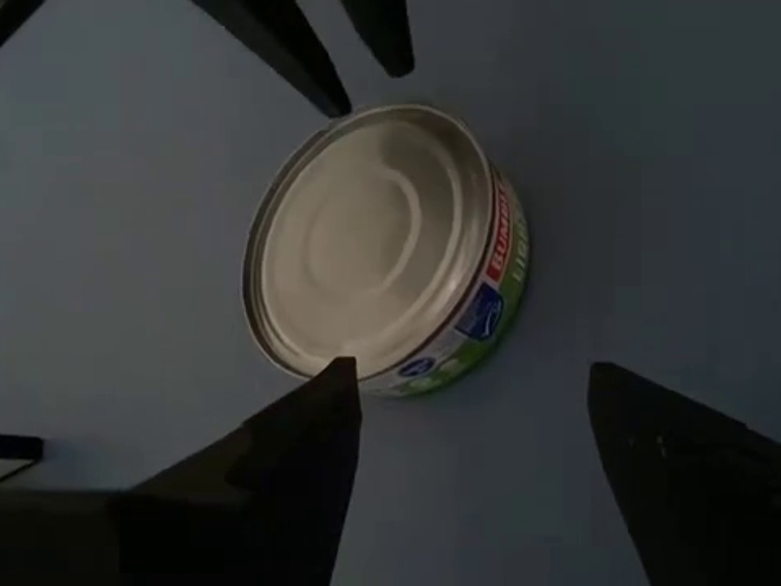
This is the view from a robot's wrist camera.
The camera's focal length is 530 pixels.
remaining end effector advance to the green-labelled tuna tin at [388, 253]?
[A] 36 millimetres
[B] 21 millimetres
[A] 36 millimetres
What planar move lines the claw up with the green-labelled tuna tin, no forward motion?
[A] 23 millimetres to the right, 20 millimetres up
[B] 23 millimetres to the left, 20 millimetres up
[B] 23 millimetres to the left, 20 millimetres up
